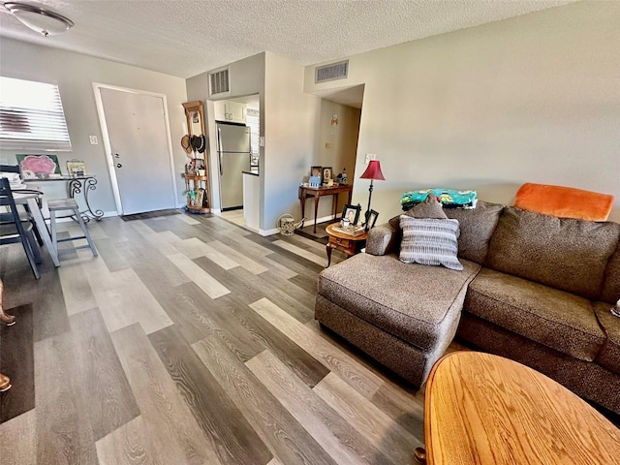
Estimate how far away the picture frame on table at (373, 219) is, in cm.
241.5
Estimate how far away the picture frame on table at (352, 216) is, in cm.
261.0
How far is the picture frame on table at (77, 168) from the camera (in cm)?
365.0
